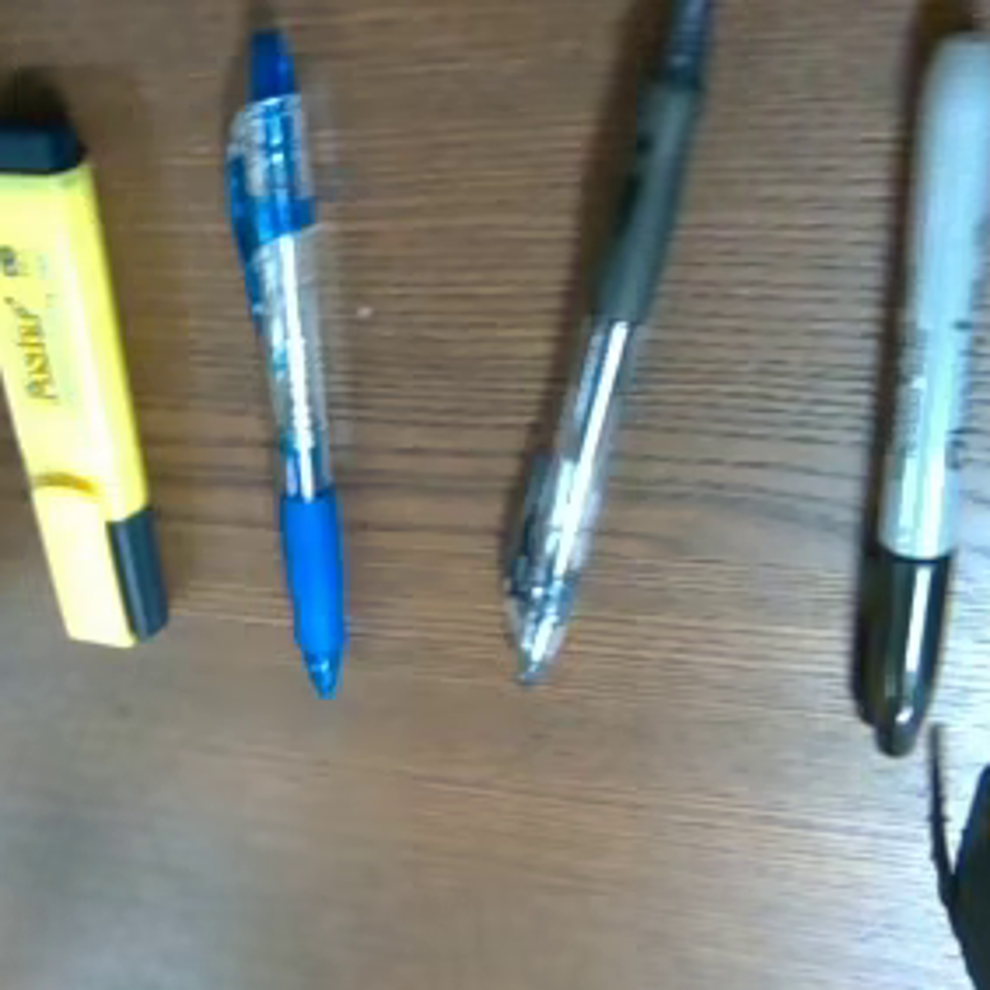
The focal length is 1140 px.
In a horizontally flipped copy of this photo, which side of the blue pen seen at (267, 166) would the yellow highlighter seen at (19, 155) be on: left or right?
Right.
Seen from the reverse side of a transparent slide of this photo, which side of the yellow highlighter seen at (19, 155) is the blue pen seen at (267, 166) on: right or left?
Left.
